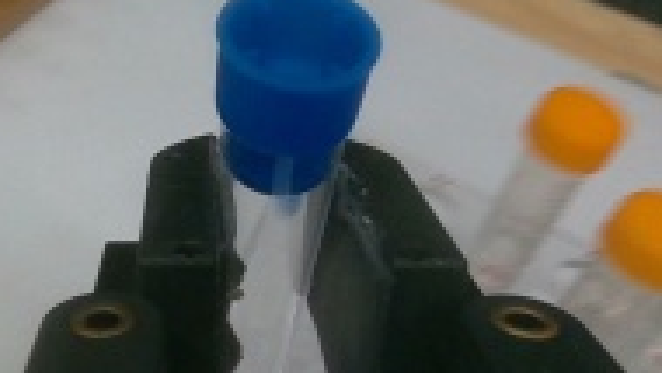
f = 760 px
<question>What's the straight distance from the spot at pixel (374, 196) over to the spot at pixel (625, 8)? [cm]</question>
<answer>171.0 cm</answer>
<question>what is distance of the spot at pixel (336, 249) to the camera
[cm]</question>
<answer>9.1 cm</answer>
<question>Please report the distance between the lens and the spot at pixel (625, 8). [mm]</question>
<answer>1658 mm</answer>
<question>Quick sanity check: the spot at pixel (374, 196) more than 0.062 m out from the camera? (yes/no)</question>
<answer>yes</answer>
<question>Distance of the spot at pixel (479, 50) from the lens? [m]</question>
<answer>0.411 m</answer>
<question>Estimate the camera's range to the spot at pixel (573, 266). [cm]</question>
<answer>22.8 cm</answer>
